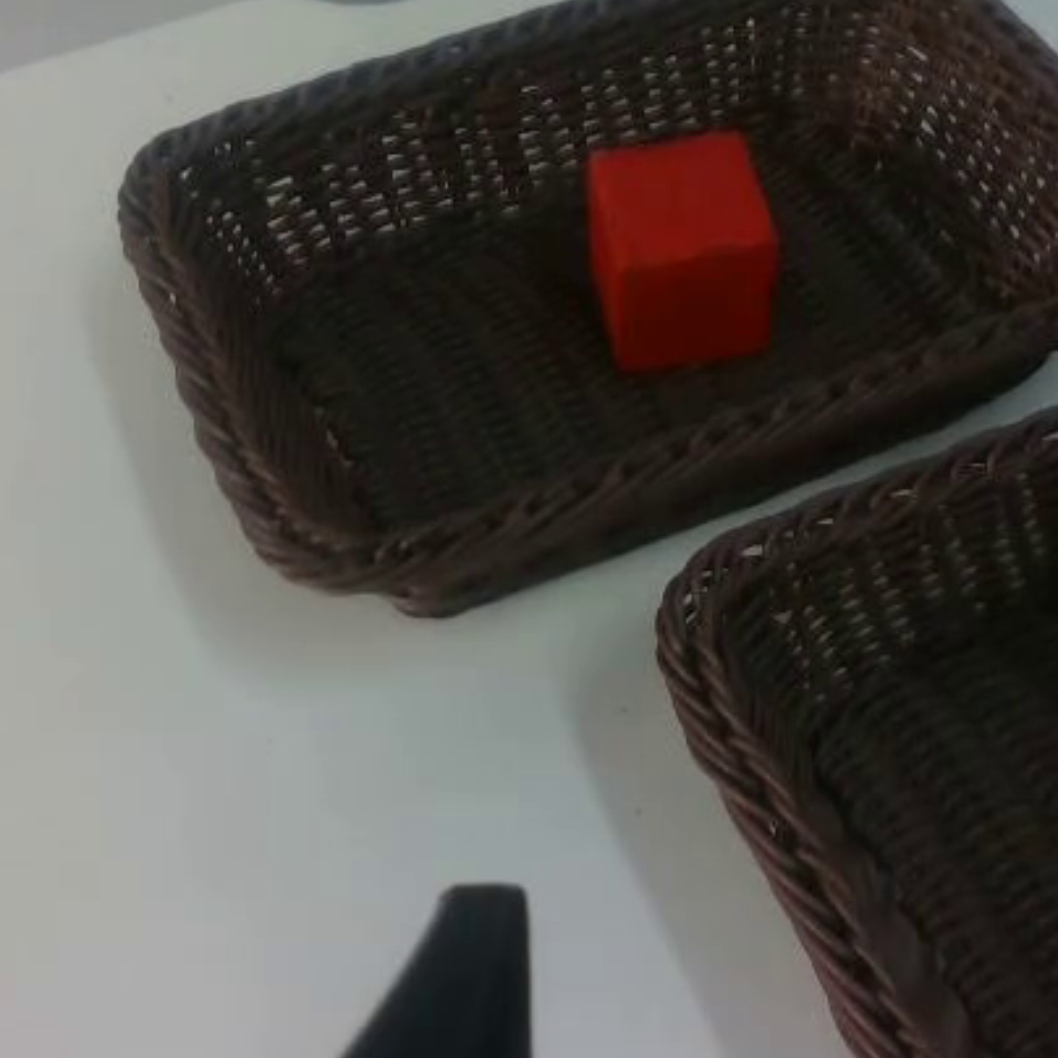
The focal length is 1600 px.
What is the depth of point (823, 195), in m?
0.560
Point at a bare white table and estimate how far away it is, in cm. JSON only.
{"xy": [14, 684], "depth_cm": 48.1}
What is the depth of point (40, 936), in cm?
43.6
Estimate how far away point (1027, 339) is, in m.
0.454
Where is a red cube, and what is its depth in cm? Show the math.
Position in the image: (684, 250)
Opposite edges: (667, 141), (704, 366)
Span in pixels = sqrt((704 - 667)^2 + (366 - 141)^2) = 228 px
Real span ≈ 7.0 cm
Depth = focal length * real span / span in pixels = 1600 * 7.0 / 228 = 49.1 cm
